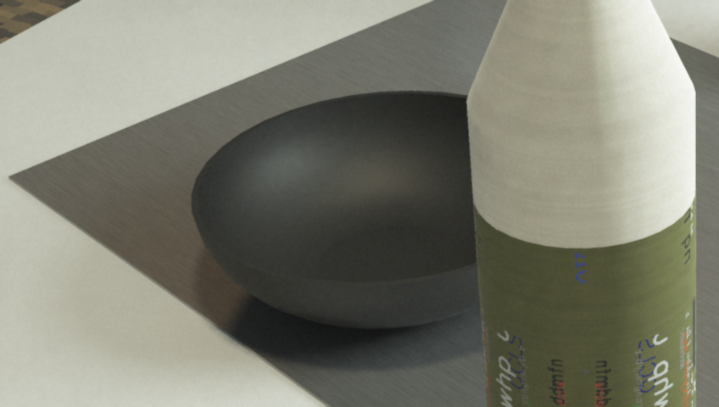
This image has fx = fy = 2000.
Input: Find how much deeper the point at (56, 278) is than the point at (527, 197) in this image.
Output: 30.3cm.
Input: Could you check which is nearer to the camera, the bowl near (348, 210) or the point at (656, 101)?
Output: The point at (656, 101).
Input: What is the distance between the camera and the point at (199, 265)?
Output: 95.2cm.
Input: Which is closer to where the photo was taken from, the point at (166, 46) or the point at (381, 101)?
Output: The point at (381, 101).
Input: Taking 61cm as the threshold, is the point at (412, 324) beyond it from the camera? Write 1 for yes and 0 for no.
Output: 1
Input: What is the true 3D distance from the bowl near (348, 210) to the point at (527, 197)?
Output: 32.3cm.
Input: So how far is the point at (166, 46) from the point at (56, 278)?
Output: 24.9cm.
